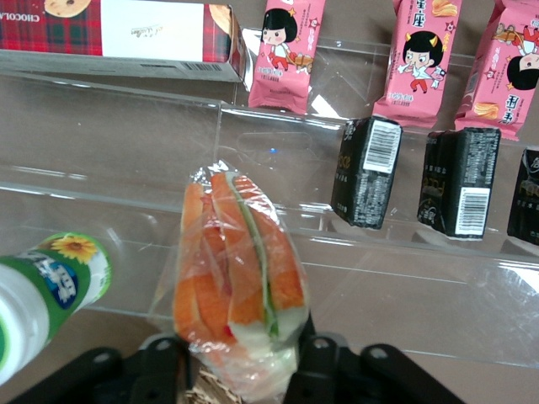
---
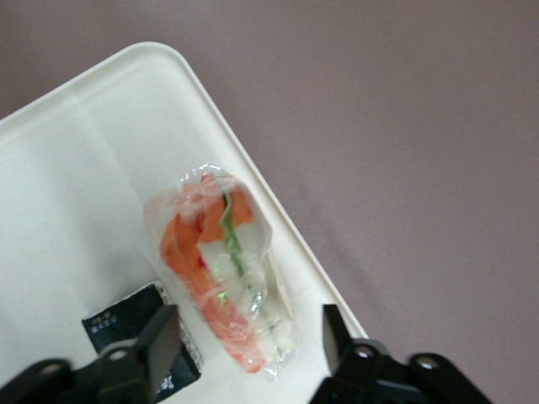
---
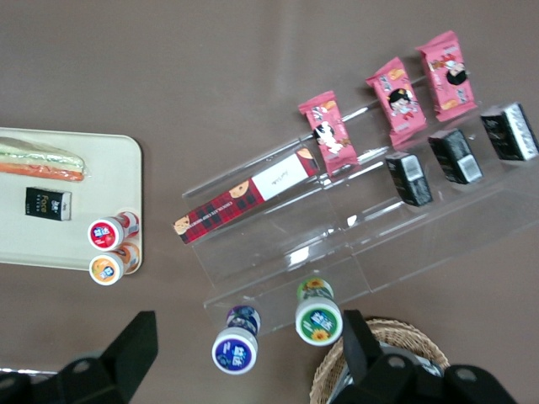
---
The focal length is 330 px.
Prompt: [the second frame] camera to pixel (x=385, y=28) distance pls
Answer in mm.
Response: 276

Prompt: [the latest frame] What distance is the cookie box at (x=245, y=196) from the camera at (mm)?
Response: 484

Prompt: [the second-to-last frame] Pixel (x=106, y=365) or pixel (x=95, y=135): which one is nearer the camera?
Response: pixel (x=106, y=365)

